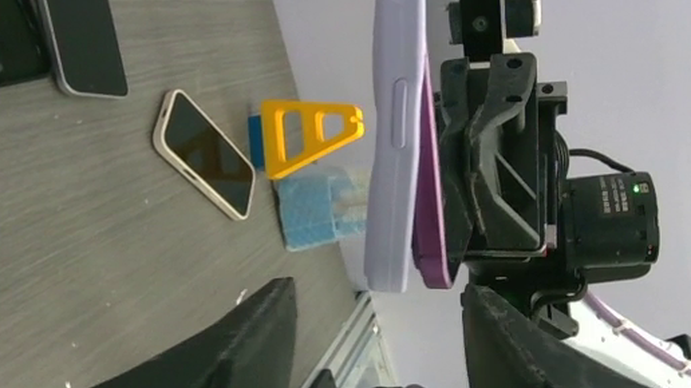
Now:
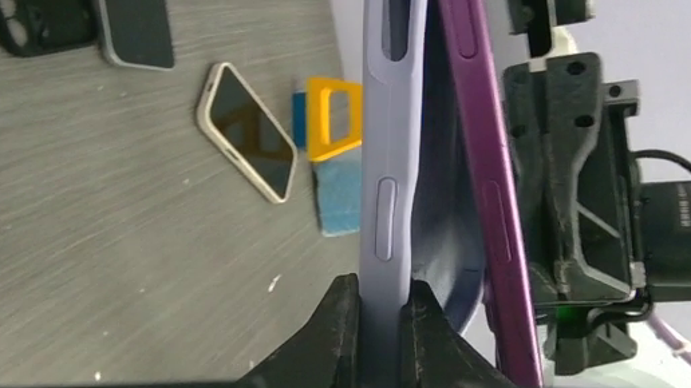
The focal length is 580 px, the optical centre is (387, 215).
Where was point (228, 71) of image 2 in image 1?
[181, 97]
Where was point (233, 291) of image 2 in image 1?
[200, 304]
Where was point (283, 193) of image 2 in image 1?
[244, 210]
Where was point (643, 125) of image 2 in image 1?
[583, 122]
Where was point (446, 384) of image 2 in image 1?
on the gripper
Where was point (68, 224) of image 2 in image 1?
[32, 242]
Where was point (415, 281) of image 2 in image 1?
moved
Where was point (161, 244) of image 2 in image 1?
[124, 260]
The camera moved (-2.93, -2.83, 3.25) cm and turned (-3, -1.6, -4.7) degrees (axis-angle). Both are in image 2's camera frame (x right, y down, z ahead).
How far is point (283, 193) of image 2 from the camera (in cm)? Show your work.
Same point in image 1: (244, 210)
Lens distortion: small
Without the rotation = (244, 210) rotated by (3, 1.6, 4.7) degrees = (263, 169)
Parallax in y = 169 - 193 = -24 px
Pixels from centre = 169 - 215 = -46 px
Depth = (focal length · move down - pixels from centre · move ahead) / parallax = (580 · (-2.83) - (-46) · 3.25) / (-24) = (-1641.4 - (-149.5)) / (-24) = -1491.9 / (-24) = 62.2 cm
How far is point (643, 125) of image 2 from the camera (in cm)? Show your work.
Same point in image 1: (583, 122)
Lens distortion: small
Without the rotation = (583, 122) rotated by (3, 1.6, 4.7) degrees = (611, 107)
Parallax in x = 611 - 643 = -32 px
Pixels from centre = 611 - 387 = 224 px
Depth = (focal length · move right - pixels from centre · move ahead) / parallax = (580 · (-2.93) - 224 · 3.25) / (-32) = (-1699.4 - 728) / (-32) = -2427.4 / (-32) = 75.9 cm
